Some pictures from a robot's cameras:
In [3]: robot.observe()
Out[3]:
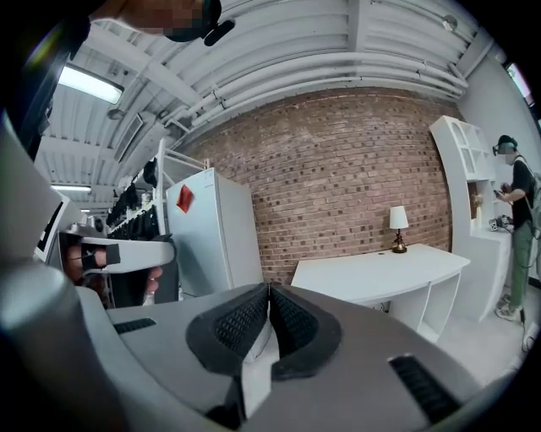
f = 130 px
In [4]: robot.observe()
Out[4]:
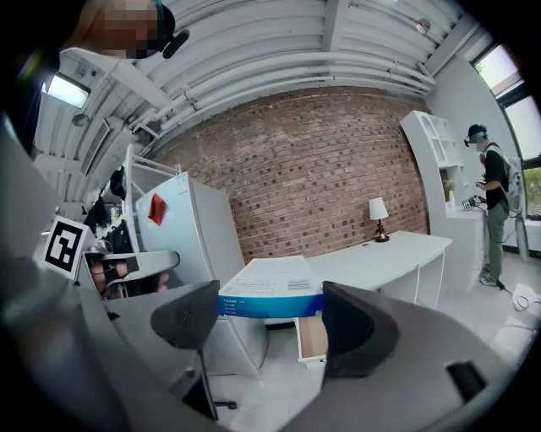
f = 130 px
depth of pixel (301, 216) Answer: 111.6 centimetres
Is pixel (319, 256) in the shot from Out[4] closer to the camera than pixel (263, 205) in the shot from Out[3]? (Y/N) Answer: Y
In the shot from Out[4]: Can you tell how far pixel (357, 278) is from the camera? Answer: 58.8 centimetres
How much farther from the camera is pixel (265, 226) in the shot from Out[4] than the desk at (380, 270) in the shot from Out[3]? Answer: 50.6 centimetres
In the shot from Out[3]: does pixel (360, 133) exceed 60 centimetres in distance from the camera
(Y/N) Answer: Y
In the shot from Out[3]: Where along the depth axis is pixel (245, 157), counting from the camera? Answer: 128.8 centimetres
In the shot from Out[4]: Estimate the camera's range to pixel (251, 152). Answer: 115.2 centimetres
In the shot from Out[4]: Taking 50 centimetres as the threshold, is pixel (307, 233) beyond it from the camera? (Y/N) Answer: Y
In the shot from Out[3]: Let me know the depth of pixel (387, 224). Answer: 92.3 centimetres
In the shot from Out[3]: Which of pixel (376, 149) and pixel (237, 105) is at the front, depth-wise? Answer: pixel (376, 149)
